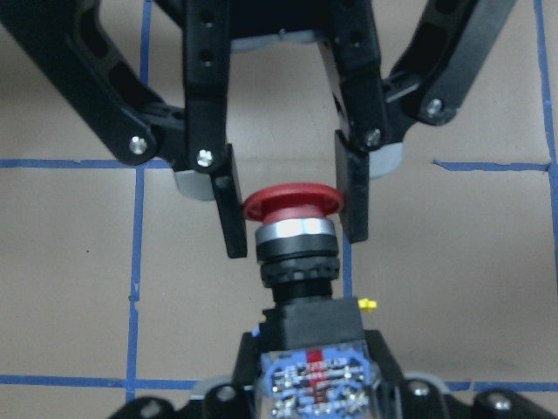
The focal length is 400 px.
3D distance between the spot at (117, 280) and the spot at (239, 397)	0.392 m.
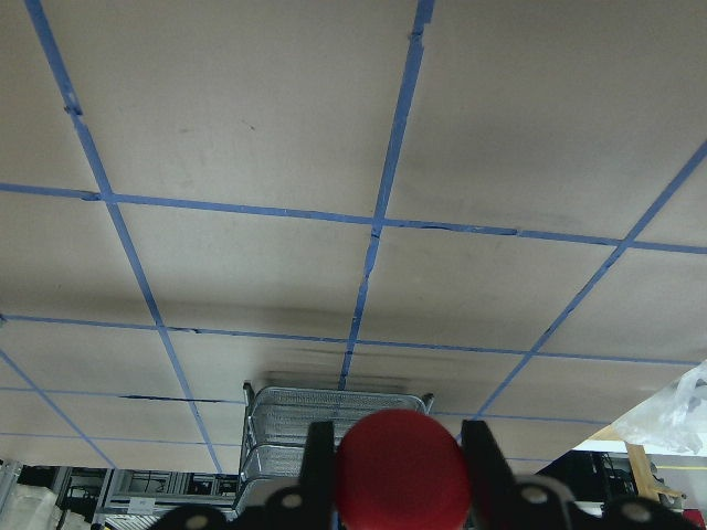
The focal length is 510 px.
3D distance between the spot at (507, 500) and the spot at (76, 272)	0.550 m.
